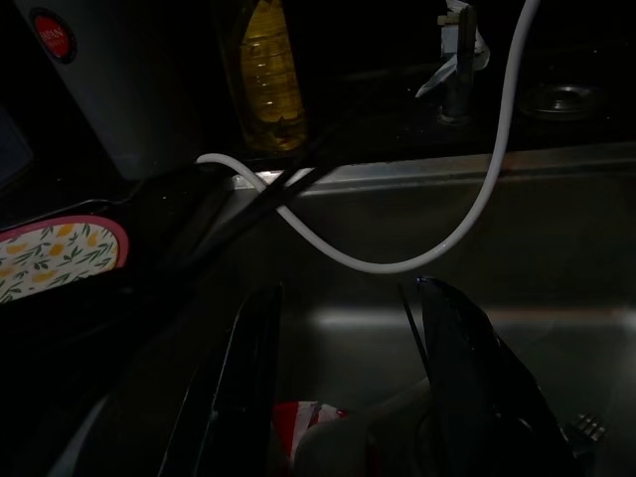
**How far is point (503, 172) from where the picture was taken, in metres?**
0.383

**How far do you reckon point (480, 190) is from point (503, 172), in metres?**
0.026

**is point (500, 341) nearer to camera compared to point (596, 342)**
Yes

